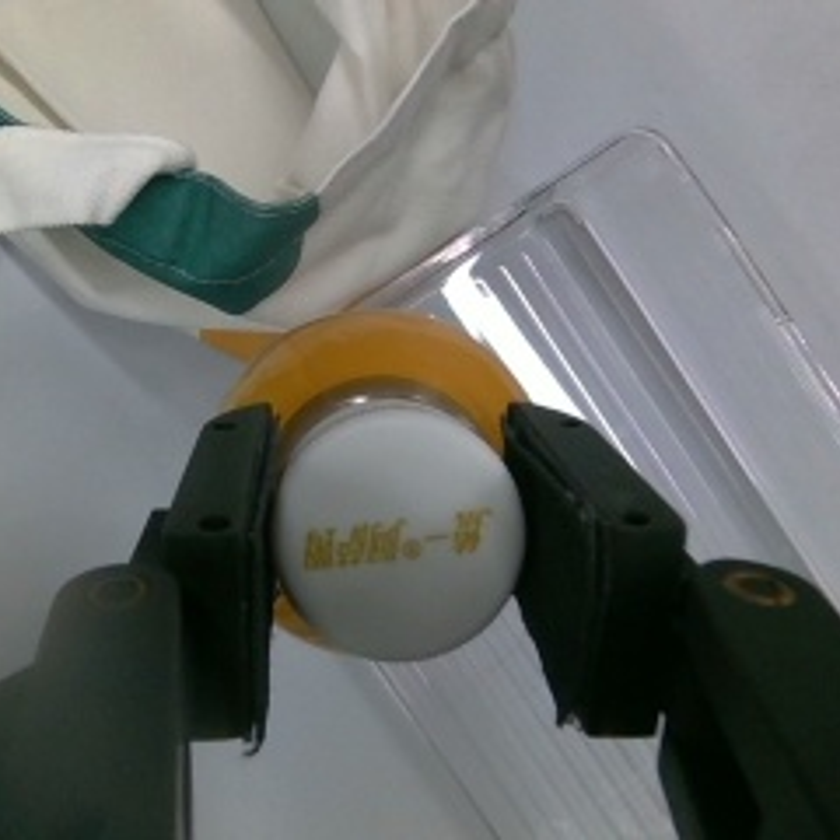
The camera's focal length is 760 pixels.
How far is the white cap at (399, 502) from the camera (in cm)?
8.8
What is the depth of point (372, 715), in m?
0.304
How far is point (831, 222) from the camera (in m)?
0.294
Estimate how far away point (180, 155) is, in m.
0.175
